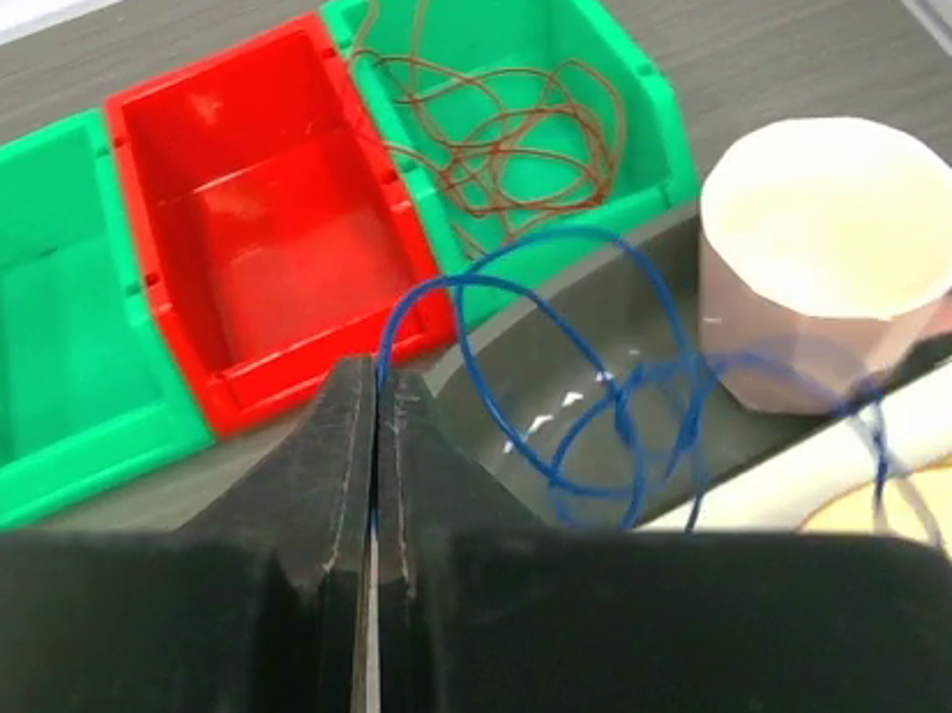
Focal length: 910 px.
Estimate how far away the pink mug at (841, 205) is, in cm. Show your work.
Actual span ≈ 8.5 cm
Edges: (799, 121), (912, 346)
Span in pixels = √((912 − 799)² + (346 − 121)²) = 252 px
Depth = focal length × actual span ÷ span in pixels = 910 × 8.5 ÷ 252 = 30.7 cm
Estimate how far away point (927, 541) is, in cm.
26.3
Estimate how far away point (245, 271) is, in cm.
48.0
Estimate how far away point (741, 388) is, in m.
0.360
